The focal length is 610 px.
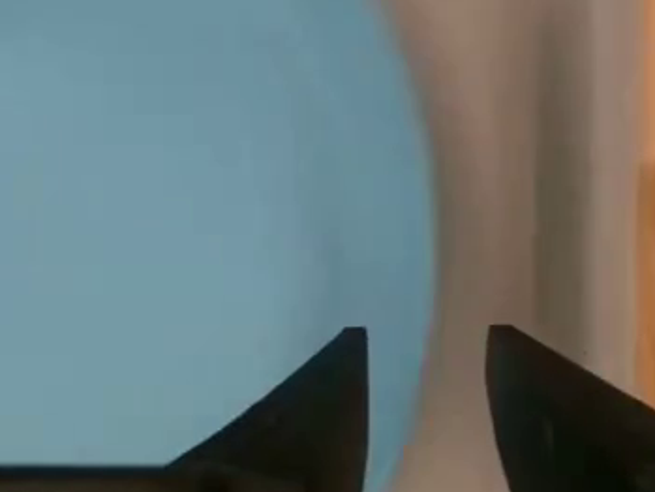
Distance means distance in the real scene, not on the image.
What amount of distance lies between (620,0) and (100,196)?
6.32 inches

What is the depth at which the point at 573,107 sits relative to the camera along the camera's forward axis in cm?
15.3

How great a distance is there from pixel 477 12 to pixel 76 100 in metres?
0.13

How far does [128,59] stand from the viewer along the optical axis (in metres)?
0.20

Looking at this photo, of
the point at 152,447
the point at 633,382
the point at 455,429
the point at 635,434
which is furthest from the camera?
the point at 152,447

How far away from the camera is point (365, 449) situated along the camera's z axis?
3.78 inches

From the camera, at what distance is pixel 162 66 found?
0.631ft

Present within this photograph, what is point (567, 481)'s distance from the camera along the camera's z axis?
2.78 inches

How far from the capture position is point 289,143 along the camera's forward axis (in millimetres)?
178

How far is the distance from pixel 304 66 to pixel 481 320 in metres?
0.09

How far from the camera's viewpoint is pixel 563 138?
154 mm

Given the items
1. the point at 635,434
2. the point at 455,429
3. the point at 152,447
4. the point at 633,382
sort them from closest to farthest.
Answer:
the point at 635,434, the point at 633,382, the point at 455,429, the point at 152,447

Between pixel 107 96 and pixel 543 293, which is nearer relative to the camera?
pixel 543 293

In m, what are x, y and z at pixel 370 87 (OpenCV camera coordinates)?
(0.012, -0.045, 0.173)

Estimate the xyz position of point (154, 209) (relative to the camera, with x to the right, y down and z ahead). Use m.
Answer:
(-0.052, -0.011, 0.191)

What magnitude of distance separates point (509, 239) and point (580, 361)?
0.119 ft

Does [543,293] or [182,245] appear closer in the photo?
[543,293]

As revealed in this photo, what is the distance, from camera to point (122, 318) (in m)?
0.19

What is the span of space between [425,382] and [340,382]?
89 mm

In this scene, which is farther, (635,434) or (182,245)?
(182,245)

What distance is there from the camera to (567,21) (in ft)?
0.51

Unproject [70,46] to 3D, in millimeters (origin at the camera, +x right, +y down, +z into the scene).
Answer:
(-83, -65, 203)

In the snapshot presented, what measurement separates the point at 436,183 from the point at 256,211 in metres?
0.05
